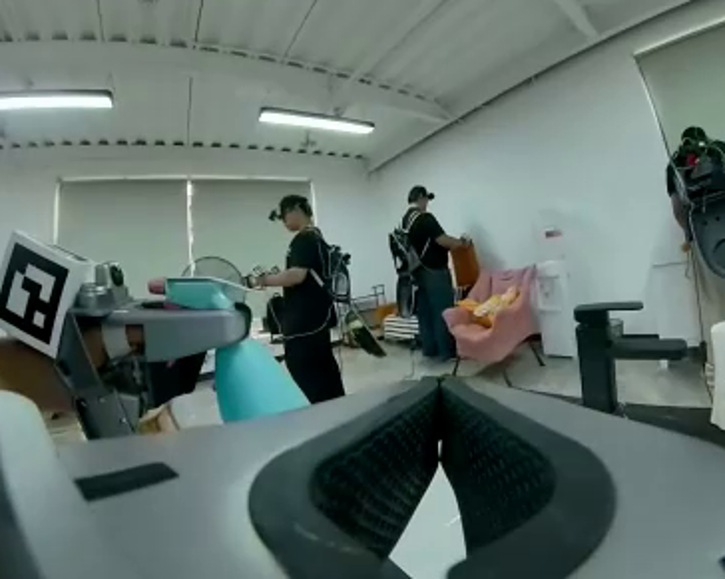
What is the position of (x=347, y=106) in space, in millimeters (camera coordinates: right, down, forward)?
(-240, -1946, 2892)

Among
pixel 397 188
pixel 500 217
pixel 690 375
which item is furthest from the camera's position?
pixel 397 188

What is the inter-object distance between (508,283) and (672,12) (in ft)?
9.306

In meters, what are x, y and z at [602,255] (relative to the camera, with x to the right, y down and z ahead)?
(2.038, -0.218, 2.038)

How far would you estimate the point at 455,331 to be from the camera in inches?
94.11

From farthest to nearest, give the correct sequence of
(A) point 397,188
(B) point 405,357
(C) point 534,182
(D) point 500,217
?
(A) point 397,188 > (B) point 405,357 > (D) point 500,217 > (C) point 534,182

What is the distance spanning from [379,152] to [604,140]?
3.200 meters

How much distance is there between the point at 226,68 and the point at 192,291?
102.76 inches

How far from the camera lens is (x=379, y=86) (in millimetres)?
2571

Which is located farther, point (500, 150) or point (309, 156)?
point (309, 156)

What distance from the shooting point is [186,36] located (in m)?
1.678

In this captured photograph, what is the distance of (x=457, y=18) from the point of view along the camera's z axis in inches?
63.83

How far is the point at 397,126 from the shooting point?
353.5cm

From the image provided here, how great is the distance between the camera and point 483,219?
3057 millimetres

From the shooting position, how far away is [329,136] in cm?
372.7

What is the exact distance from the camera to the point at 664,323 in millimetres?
1418

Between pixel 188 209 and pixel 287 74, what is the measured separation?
2.383m

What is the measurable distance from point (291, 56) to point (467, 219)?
2.481 metres

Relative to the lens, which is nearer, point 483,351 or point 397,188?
point 483,351

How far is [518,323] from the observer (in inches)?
84.61

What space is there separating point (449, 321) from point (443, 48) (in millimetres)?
2407

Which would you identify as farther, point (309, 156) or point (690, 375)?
point (309, 156)

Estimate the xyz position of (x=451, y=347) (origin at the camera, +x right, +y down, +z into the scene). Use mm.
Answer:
(841, 583, 2859)
